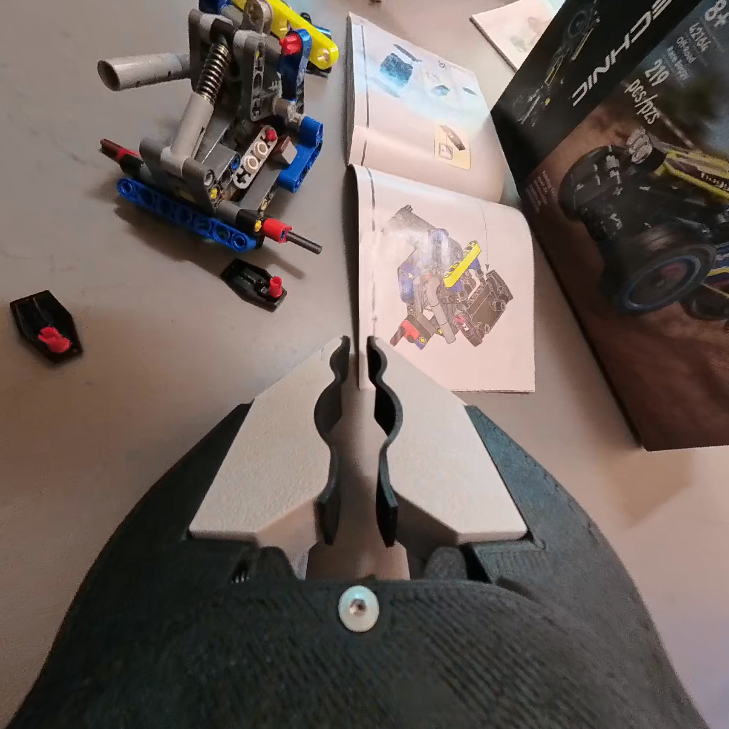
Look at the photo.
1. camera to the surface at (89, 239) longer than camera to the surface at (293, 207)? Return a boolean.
False
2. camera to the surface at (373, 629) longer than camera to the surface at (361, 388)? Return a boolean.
False
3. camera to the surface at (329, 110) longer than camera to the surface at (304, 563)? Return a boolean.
True
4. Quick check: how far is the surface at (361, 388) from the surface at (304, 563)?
About 0.07 m
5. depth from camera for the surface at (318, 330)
About 0.16 m
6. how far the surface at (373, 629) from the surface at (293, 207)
About 0.18 m
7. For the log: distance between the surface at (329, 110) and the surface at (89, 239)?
About 0.15 m
